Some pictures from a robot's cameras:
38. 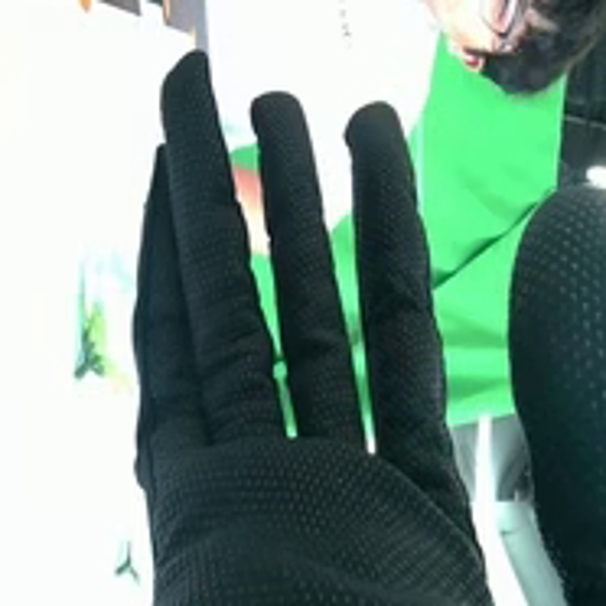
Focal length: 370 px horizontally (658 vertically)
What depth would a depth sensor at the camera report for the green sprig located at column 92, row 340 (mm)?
~181 mm.
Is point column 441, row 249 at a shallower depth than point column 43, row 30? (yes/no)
No.
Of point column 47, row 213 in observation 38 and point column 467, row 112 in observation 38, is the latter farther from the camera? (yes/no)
Yes.
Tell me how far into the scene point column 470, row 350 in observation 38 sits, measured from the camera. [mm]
~1237 mm.
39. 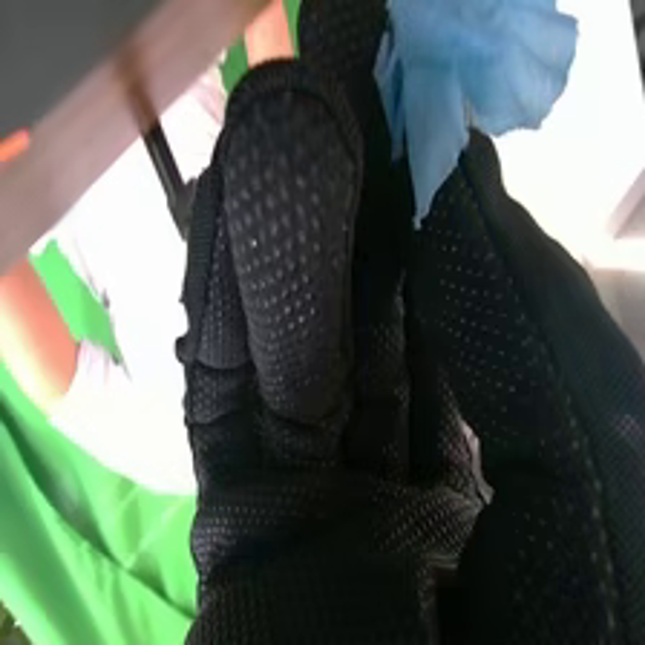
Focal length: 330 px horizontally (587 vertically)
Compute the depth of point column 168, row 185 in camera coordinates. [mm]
~339 mm.
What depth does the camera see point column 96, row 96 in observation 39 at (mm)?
~201 mm.
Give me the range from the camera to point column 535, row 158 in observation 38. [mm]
~1199 mm.
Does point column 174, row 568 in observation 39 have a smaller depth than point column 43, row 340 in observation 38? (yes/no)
No.
